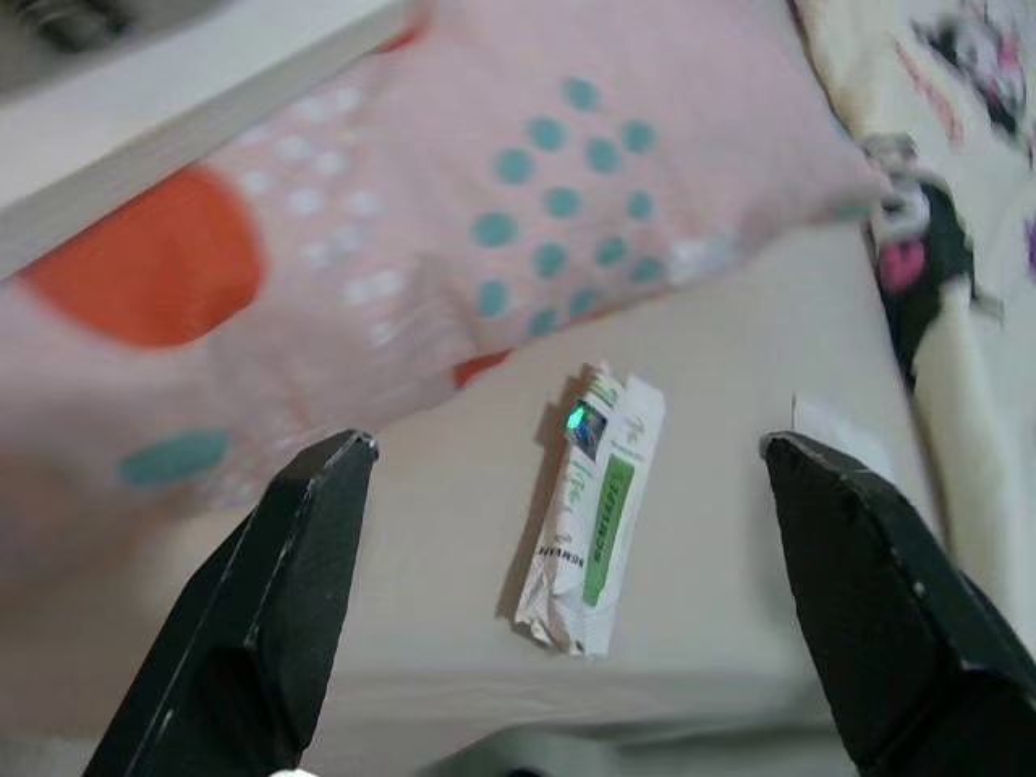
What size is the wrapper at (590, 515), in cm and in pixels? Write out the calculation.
True size ≈ 15.7 cm
Endpoints: (555, 648), (629, 375)
Apparent size = √((629 − 555)² + (648 − 375)²) = 283 px
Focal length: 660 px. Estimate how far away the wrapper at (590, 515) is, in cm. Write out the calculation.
Depth = focal length × true size / apparent size = 660 × 15.7 / 283 = 36.6 cm
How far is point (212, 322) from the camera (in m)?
0.20
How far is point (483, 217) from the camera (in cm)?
25.8
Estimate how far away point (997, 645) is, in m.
0.07
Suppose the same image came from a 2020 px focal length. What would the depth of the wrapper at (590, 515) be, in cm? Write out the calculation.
Depth = focal length × true size / apparent size = 2020 × 15.7 / 283 = 112.1 cm
